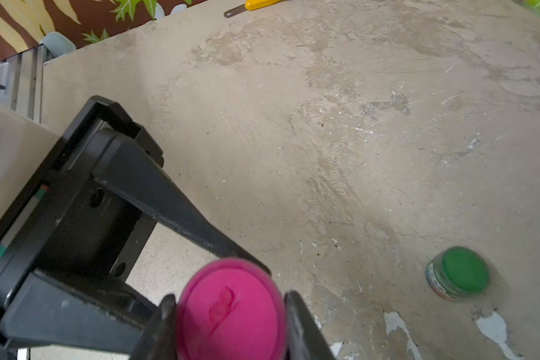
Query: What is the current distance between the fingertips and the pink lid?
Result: roughly 0.5 in
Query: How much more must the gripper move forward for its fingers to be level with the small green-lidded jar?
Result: Roughly 4.0 in.
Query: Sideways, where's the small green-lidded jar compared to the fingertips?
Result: Maybe 6.9 in to the right.
